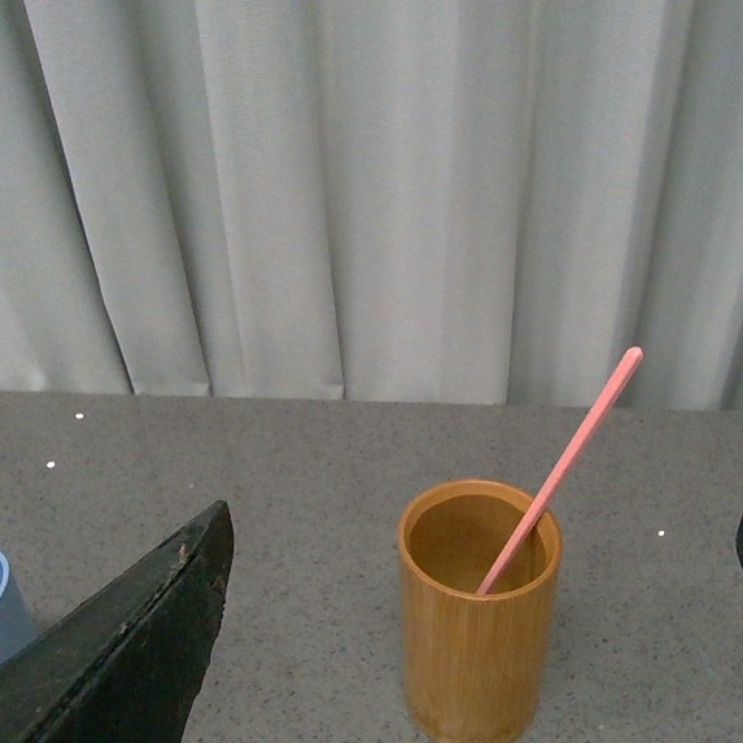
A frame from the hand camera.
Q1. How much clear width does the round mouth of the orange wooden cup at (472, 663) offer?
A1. 7.3 cm

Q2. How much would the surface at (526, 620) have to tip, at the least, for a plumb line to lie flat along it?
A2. 2 degrees

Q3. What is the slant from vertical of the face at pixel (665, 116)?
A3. 2 degrees

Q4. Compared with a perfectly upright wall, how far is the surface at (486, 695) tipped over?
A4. 0 degrees

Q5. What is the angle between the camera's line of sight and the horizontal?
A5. 30 degrees

